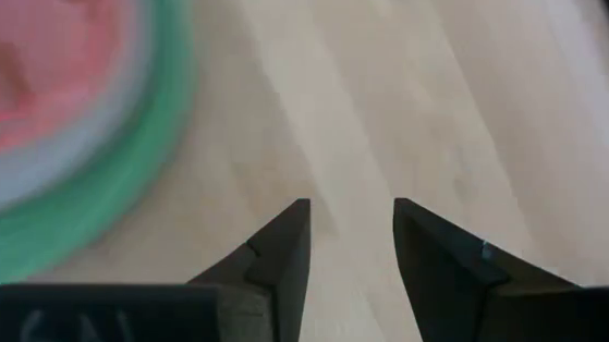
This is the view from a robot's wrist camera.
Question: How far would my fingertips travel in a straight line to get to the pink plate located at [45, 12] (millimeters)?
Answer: 193 millimeters

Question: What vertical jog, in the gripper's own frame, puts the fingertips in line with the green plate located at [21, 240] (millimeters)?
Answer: down: 39 millimeters

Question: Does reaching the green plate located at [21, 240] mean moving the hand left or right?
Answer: left

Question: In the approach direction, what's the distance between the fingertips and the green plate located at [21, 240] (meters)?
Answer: 0.040 meters

